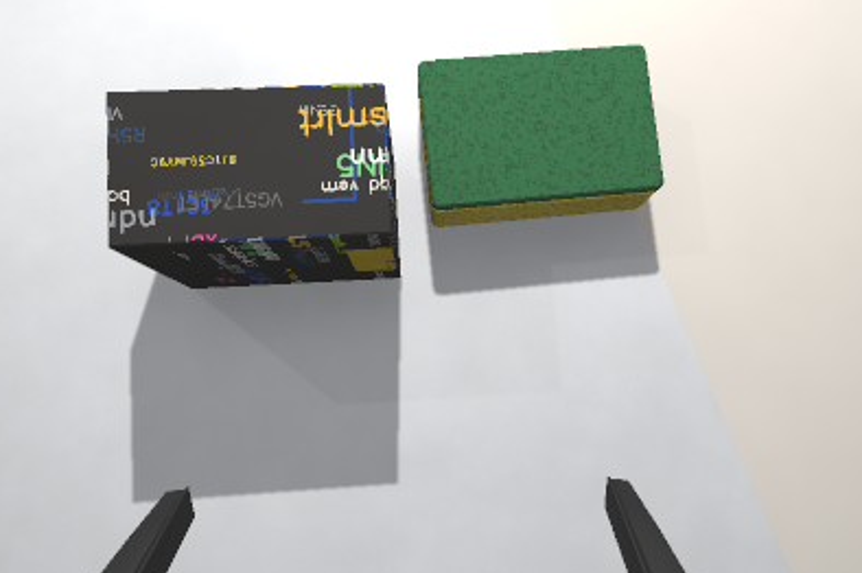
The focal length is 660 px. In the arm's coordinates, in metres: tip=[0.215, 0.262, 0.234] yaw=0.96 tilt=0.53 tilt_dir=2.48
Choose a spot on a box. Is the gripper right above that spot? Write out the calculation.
Box: pixel (254, 184)
Going straight down, the gripper lands at: (414, 445)
Offset right in the picture ≈ -0.054 m
Offset up in the picture ≈ 0.098 m
Picture right, in the arm's axes = (cos(yaw), sin(yaw)) = (cos(0.96), sin(0.96)) = (0.574, 0.819)
Picture up, in the arm's axes = (-sin(yaw), cos(yaw)) = (-0.819, 0.574)
Move = offset right * picture right + offset up * picture up = -0.054 * (0.574, 0.819) + 0.098 * (-0.819, 0.574) = (-0.111, 0.012) m
New position = tip + move = (0.215, 0.262) + (-0.111, 0.012) = (0.104, 0.274) m
Length of the move = sqrt((-0.111)^2 + 0.012^2) = 0.112 m
Lined up (within 0.02 m)? 0.112 >= 0.02, so no
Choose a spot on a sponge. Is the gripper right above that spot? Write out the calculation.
Sponge: pixel (539, 134)
Going straight down, the gripper lands at: (414, 445)
Offset right in the picture ≈ 0.057 m
Offset up in the picture ≈ 0.136 m
Picture right, in the arm's axes = (cos(yaw), sin(yaw)) = (cos(0.96), sin(0.96)) = (0.574, 0.819)
Picture up, in the arm's axes = (-sin(yaw), cos(yaw)) = (-0.819, 0.574)
Move = offset right * picture right + offset up * picture up = 0.057 * (0.574, 0.819) + 0.136 * (-0.819, 0.574) = (-0.079, 0.125) m
New position = tip + move = (0.215, 0.262) + (-0.079, 0.125) = (0.136, 0.387) m
Length of the move = sqrt((-0.079)^2 + 0.125^2) = 0.148 m
Lined up (within 0.02 m)? 0.148 >= 0.02, so no
